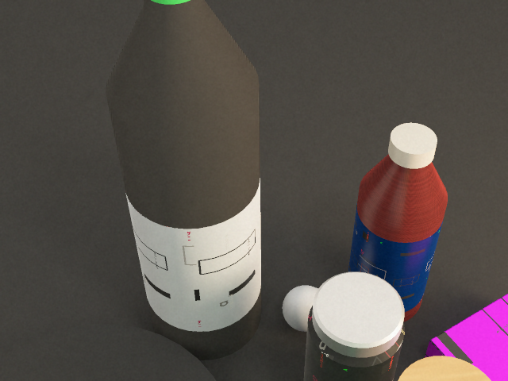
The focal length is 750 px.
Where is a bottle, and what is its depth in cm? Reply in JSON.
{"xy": [401, 215], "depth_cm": 50.2}
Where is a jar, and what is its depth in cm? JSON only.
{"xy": [354, 329], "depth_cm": 45.6}
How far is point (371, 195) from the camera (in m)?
0.51
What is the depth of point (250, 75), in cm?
42.3
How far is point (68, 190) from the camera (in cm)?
69.5
